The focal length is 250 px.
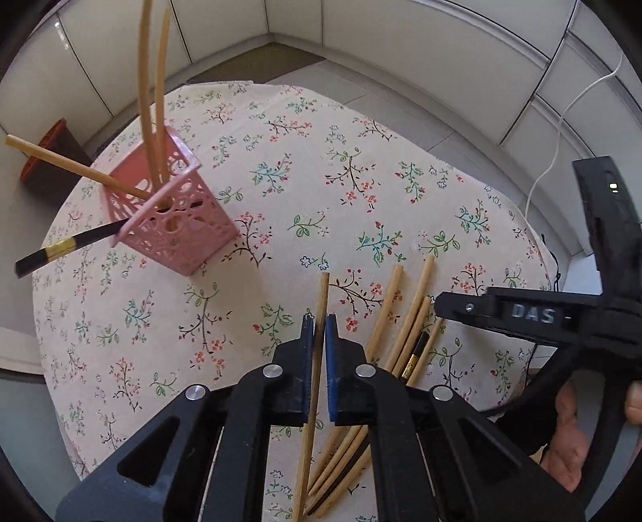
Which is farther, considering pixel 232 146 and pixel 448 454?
pixel 232 146

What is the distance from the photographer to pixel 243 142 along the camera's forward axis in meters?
0.262

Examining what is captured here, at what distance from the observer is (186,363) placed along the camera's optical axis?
182 mm

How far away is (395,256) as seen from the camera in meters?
0.213

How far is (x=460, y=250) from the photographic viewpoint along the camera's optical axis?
0.703ft

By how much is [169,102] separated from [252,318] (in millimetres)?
387

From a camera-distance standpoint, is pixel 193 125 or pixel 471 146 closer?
pixel 193 125

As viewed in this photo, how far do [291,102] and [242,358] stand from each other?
315mm

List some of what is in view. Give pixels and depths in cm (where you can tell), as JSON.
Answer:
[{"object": "pink perforated holder", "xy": [177, 225], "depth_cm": 15.1}, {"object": "gold band", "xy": [60, 249]}, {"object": "single wooden chopstick", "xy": [319, 321]}]

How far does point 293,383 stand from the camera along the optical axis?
0.072 metres

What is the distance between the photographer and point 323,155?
0.251m

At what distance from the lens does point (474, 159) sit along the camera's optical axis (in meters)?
0.593

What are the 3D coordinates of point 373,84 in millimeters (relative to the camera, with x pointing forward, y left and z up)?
(710, -188, 645)

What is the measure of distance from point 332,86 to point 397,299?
0.811 meters

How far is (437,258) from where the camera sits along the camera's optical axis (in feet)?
0.696

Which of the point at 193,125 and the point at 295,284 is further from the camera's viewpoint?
the point at 193,125

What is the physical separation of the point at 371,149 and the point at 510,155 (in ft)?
1.818

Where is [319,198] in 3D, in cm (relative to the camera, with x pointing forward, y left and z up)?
(23.2, 0.2, 6.1)
